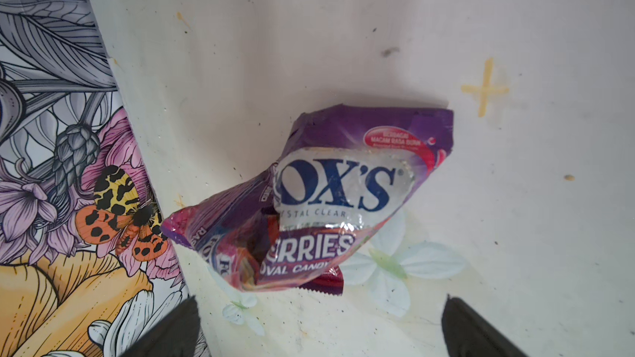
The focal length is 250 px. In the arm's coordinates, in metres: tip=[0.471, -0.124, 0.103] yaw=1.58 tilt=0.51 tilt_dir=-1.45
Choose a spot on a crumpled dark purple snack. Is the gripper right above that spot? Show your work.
Crumpled dark purple snack: pixel (342, 196)
Where the gripper would land: (351, 251)
Error right in the picture ≈ -0.007 m
Error up in the picture ≈ 0.026 m
Picture right, in the arm's axes = (cos(yaw), sin(yaw)) = (cos(1.58), sin(1.58)) = (-0.009, 1.000)
Picture up, in the arm's axes = (-sin(yaw), cos(yaw)) = (-1.000, -0.009)
Move = error right * picture right + error up * picture up = -0.007 * (-0.009, 1.000) + 0.026 * (-1.000, -0.009) = (-0.026, -0.007) m
Goal = tip + move = (0.471, -0.124) + (-0.026, -0.007) = (0.445, -0.131) m
Length of the move = sqrt((-0.026)^2 + (-0.007)^2) = 0.027 m
Lined up (within 0.02 m)? 0.027 >= 0.02, so no
